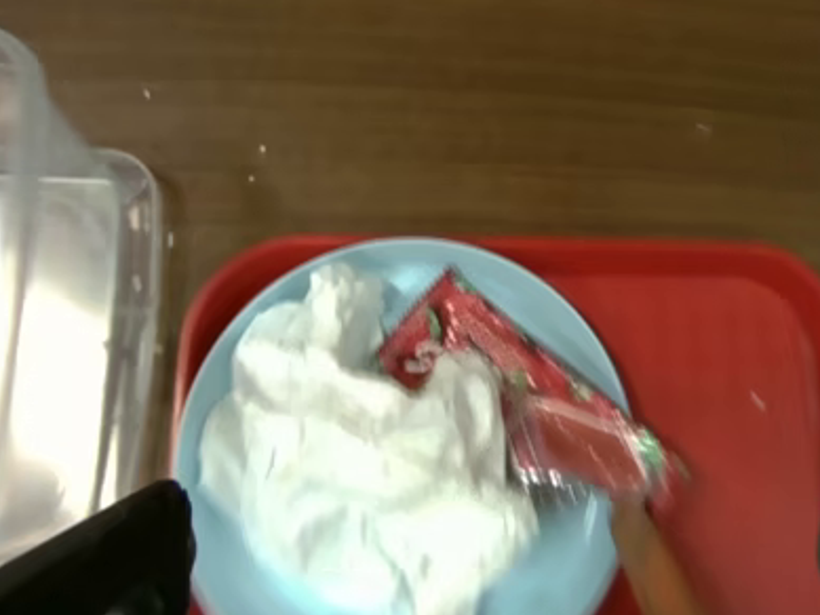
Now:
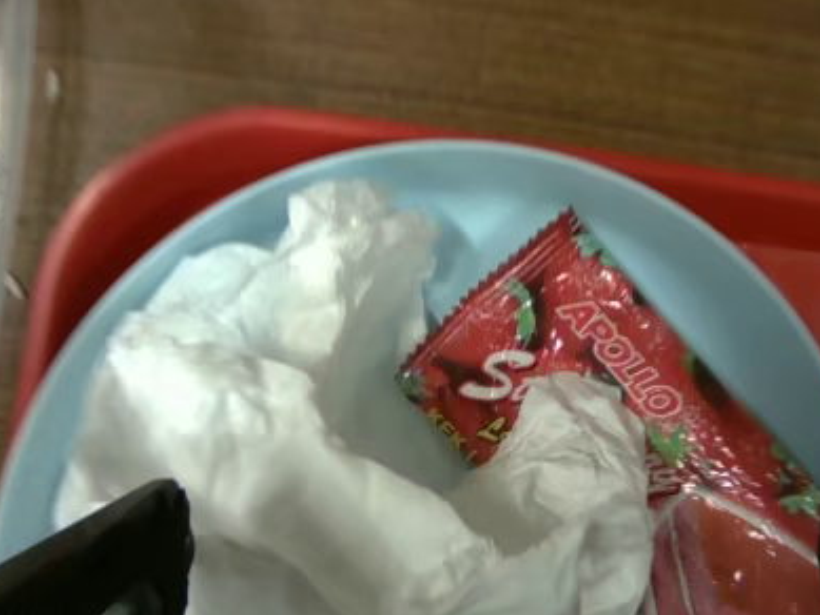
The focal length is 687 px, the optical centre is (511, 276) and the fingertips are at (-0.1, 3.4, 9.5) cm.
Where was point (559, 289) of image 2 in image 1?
[450, 310]
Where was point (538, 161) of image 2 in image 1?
[430, 245]
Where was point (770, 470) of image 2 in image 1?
[569, 386]
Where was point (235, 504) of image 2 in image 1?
[306, 408]
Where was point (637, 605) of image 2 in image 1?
[499, 445]
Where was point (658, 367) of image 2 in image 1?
[505, 342]
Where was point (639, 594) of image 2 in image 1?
[497, 438]
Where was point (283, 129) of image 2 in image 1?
[298, 245]
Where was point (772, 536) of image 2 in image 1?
[573, 419]
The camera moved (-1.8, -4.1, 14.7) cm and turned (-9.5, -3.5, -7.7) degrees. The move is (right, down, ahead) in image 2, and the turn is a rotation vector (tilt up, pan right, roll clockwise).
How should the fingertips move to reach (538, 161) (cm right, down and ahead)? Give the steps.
Same point in image 1: (430, 245)
Lens distortion: small
Without the rotation = (430, 245) rotated by (9.5, 3.5, 7.7) degrees = (484, 122)
Disparity in x = 484 - 538 = -54 px
Pixels from centre = 484 - 511 = -27 px
Depth = (focal length * move right - pixels from centre * move ahead) / disparity = (687 * (-1.8) - (-27) * 14.7) / (-54) = (-1236.6 - (-396.9)) / (-54) = -839.7 / (-54) = 15.6 cm
Right of the camera = (x - centre x) * depth / focal length = (538 - 511) * 15.6 / 687 = 0.6 cm
Down from the camera = (y - centre y) * depth / focal length = (161 - 276) * 15.6 / 687 = -2.6 cm
Offset = (right, down, depth) - fingertips = (0.6, -2.6, 15.6) - (-0.1, 3.4, 9.5) = (0.7, -6.0, 6.1) cm
If I closed now, would that point be between the fingertips? no
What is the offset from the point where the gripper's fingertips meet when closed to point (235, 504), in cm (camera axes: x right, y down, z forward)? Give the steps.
Same point in image 1: (306, 408)
Lens distortion: small
Without the rotation = (306, 408) rotated by (9.5, 3.5, 7.7) degrees = (346, 267)
Disparity in y = 267 - 504 = -237 px
Pixels from centre = 267 - 276 = -9 px
Depth = (focal length * move down - pixels from centre * move ahead) / disparity = (687 * (-4.1) - (-9) * 14.7) / (-237) = (-2816.7 - (-132.3)) / (-237) = -2684.4 / (-237) = 11.3 cm
Right of the camera = (x - centre x) * depth / focal length = (235 - 511) * 11.3 / 687 = -4.5 cm
Down from the camera = (y - centre y) * depth / focal length = (504 - 276) * 11.3 / 687 = 3.8 cm
Offset = (right, down, depth) - fingertips = (-4.5, 3.8, 11.3) - (-0.1, 3.4, 9.5) = (-4.4, 0.4, 1.8) cm
If I closed now, would that point be between the fingertips? maybe
